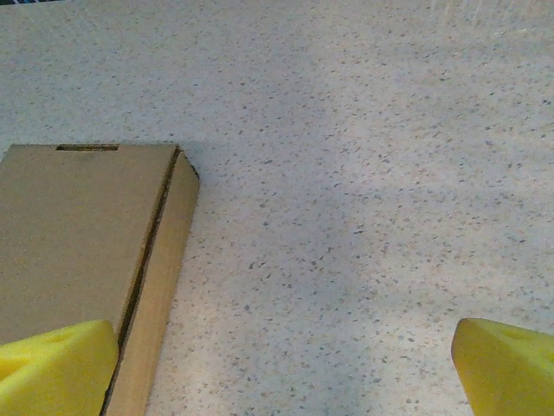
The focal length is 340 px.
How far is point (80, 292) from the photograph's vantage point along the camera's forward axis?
0.21m

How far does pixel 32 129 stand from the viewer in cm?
37.7

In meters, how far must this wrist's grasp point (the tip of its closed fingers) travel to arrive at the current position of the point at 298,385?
0.15

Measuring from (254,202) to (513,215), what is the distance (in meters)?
0.20

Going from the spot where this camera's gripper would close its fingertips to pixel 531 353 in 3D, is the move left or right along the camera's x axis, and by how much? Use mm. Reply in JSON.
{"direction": "right", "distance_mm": 51}

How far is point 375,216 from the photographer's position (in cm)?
26.4

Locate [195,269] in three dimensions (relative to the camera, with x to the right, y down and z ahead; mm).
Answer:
(-65, 46, 267)

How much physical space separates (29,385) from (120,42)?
1.531ft

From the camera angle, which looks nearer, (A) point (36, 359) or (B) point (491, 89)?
(A) point (36, 359)

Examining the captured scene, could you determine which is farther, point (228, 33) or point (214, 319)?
point (228, 33)

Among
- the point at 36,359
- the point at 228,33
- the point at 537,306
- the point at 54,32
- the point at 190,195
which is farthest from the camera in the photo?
the point at 54,32

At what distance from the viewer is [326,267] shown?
0.824 ft

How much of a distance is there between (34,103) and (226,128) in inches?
9.95

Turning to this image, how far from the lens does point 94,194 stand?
0.25 metres

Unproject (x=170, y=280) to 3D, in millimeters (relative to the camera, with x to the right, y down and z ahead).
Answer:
(-80, 51, 253)

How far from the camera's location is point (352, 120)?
31.1cm

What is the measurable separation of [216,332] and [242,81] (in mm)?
253

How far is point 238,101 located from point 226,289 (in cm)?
19.3

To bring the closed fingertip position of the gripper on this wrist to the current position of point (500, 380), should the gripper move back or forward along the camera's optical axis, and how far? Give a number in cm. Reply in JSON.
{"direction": "back", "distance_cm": 1.8}

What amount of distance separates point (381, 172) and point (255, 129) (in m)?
0.12

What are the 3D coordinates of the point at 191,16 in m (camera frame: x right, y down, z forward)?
(-0.110, -0.249, 0.429)

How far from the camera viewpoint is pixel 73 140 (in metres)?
0.36

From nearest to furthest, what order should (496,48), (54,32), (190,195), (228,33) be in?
1. (190,195)
2. (496,48)
3. (228,33)
4. (54,32)

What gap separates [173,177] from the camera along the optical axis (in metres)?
0.25

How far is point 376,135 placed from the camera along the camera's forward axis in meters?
0.30

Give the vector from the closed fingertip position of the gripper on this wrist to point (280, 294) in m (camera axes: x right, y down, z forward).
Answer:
(0.000, 0.026, 0.154)
